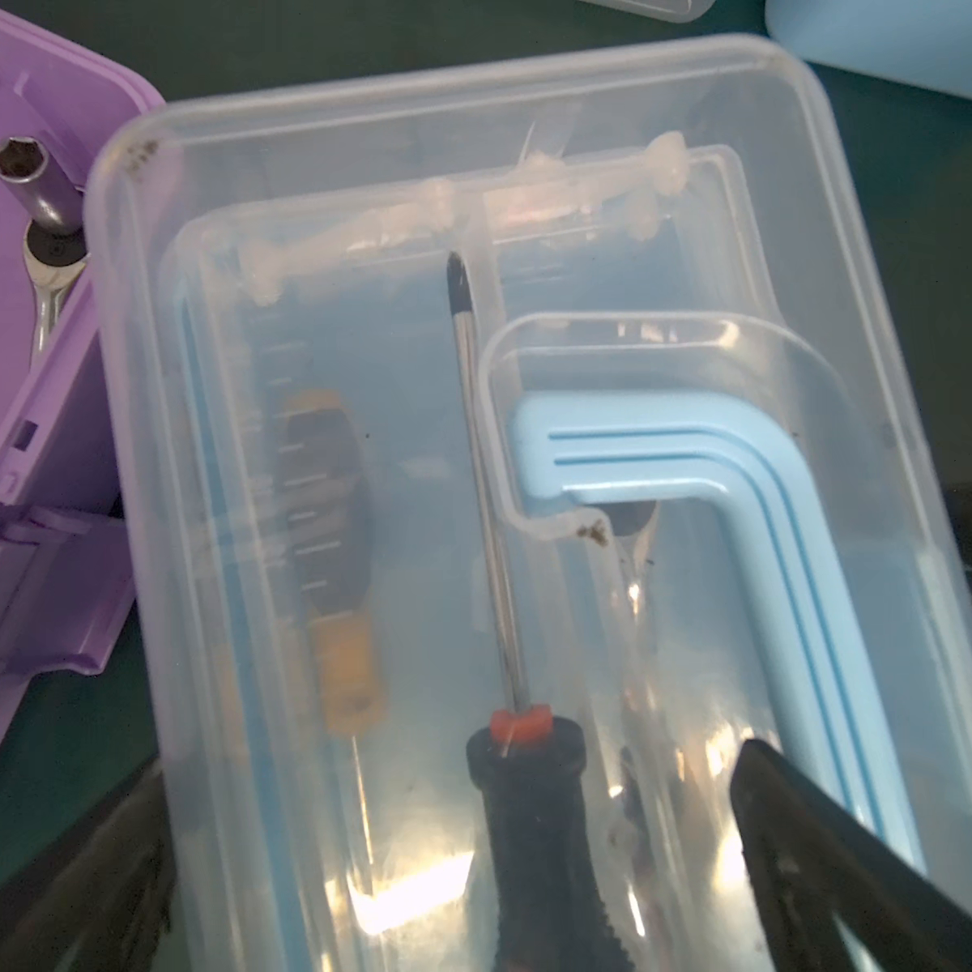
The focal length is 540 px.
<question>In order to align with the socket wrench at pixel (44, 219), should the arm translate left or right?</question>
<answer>left</answer>
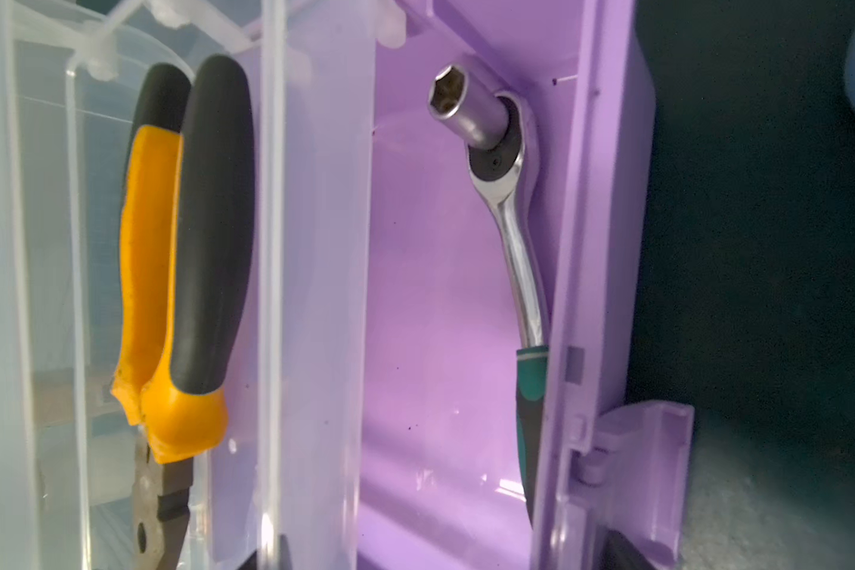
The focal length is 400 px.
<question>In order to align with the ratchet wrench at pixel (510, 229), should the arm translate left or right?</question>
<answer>right</answer>
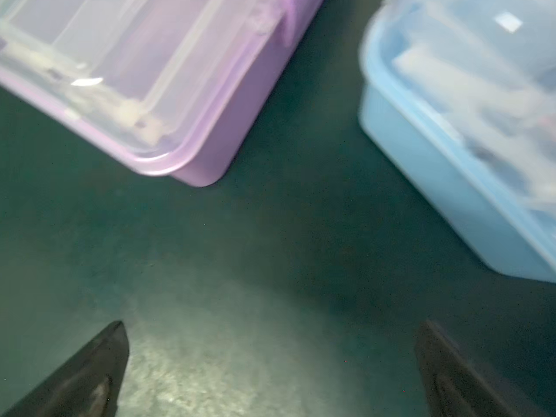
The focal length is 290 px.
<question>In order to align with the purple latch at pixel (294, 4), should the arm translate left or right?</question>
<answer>right</answer>
